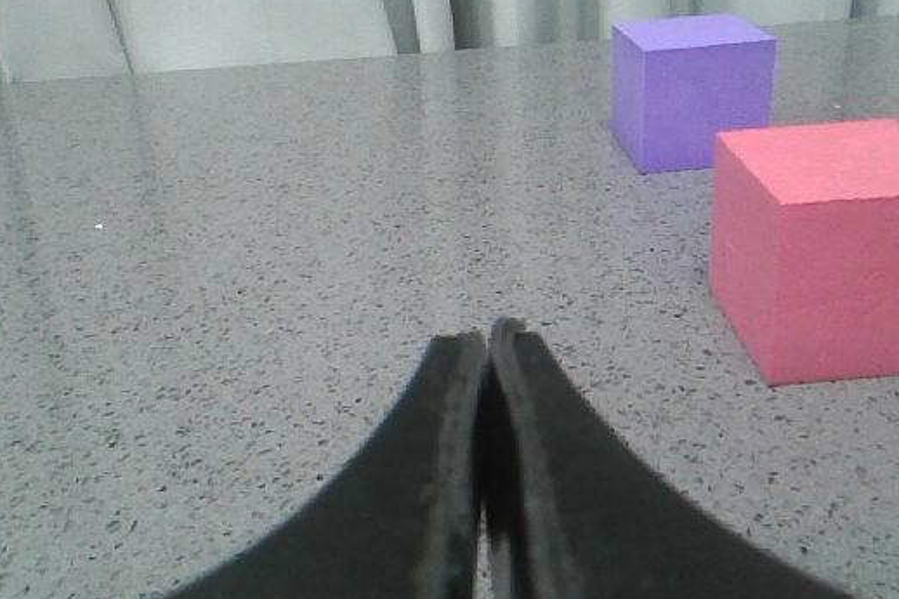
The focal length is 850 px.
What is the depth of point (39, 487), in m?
0.23
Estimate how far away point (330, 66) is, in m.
0.62
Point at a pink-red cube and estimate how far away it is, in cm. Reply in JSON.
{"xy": [851, 252], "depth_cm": 23.4}
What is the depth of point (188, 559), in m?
0.20
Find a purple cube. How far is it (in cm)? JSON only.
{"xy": [693, 75], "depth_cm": 38.4}
